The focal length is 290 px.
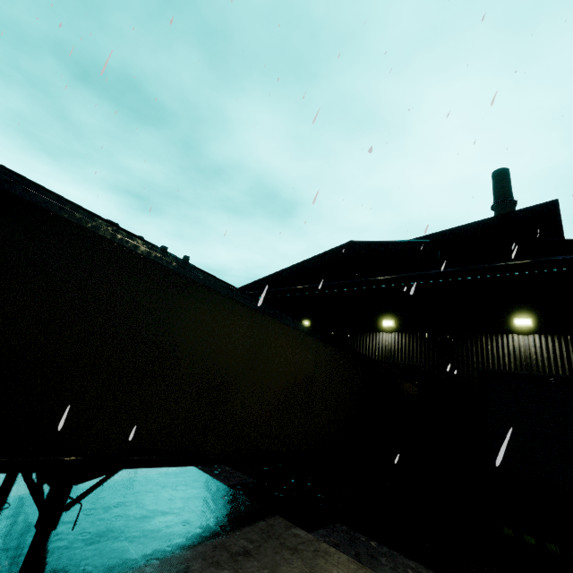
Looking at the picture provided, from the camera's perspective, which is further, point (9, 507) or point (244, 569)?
point (9, 507)

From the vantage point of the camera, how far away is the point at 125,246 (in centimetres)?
384

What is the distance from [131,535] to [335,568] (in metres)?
2.98

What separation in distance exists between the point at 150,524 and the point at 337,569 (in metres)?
2.92

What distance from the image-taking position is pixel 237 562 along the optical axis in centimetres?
392

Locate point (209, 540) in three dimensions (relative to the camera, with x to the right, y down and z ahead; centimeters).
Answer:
(-117, 383, 432)

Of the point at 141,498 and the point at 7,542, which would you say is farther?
the point at 141,498

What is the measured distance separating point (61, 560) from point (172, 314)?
321 centimetres

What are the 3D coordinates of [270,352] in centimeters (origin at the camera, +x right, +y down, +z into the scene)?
(-31, 132, 573)

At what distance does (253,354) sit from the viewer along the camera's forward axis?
539cm

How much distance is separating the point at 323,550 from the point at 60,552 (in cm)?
363

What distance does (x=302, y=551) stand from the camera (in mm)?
4359

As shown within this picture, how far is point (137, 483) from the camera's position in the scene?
5848 mm

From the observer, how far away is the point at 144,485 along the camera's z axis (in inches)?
229

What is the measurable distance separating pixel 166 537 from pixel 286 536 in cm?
189

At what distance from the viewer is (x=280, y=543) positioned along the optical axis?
4.49m

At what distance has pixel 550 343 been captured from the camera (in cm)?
998

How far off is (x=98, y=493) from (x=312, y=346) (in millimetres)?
4944

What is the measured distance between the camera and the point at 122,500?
513cm

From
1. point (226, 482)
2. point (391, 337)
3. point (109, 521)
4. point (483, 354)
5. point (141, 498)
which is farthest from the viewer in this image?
point (391, 337)

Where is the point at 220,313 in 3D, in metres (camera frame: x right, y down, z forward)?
(-1.13, 0.47, 4.91)

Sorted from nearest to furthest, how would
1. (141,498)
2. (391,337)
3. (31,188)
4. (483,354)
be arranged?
(31,188)
(141,498)
(483,354)
(391,337)

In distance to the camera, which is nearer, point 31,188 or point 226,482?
point 31,188
